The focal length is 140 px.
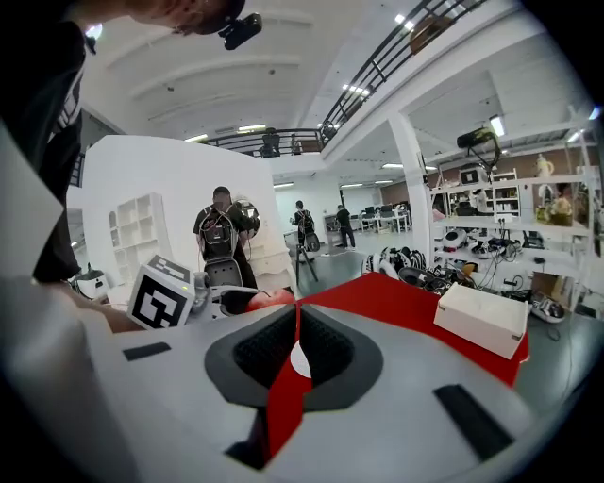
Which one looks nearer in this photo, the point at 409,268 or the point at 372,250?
the point at 409,268

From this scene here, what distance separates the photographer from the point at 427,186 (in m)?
1.48

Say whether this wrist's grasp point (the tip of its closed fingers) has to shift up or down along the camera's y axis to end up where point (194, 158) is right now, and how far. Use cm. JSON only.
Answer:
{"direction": "up", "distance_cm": 121.3}

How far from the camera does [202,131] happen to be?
4.73 metres

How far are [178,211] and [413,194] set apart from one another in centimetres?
334.4

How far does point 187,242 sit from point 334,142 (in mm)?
3571

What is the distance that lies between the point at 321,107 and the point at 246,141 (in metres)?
4.20

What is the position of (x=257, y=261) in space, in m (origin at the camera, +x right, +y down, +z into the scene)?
(-0.510, 0.287, 1.628)

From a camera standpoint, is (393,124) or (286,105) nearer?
(393,124)

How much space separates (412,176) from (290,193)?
12.201 ft

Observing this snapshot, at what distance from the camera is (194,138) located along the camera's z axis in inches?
186.88

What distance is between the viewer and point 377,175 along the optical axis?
18.649 feet

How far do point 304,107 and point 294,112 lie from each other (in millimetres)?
866

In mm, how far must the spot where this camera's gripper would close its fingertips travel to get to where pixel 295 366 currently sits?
333

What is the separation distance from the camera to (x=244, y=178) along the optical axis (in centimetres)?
193.2

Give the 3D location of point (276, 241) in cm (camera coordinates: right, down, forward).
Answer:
(-34.3, 5.2, 206.3)

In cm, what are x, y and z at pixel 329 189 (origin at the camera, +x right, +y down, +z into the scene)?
(107.4, -177.1, 501.6)

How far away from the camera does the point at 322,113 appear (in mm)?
5468

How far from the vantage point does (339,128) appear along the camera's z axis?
3.16m

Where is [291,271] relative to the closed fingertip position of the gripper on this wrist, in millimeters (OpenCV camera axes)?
(-109, 366, 1627)

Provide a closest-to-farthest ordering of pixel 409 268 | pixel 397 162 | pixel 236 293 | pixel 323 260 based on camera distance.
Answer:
pixel 236 293, pixel 409 268, pixel 323 260, pixel 397 162

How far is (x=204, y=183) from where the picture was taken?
1769mm

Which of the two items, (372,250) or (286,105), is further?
(286,105)

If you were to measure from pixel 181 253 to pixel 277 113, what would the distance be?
650.2 cm

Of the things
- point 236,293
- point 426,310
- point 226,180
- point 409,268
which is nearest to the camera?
point 236,293

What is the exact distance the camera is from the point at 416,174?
1509 millimetres

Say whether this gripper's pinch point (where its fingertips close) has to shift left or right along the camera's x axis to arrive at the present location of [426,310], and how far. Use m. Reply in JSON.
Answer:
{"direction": "right", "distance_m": 0.413}
